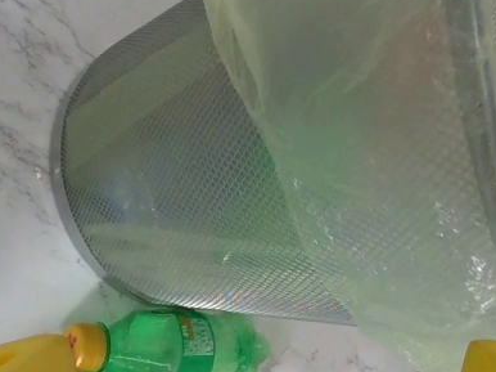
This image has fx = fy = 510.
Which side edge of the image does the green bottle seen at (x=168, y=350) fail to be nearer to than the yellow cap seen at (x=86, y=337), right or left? Left
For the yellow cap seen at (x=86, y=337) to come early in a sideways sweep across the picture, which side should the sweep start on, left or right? Left
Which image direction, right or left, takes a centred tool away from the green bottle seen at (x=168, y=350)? Right
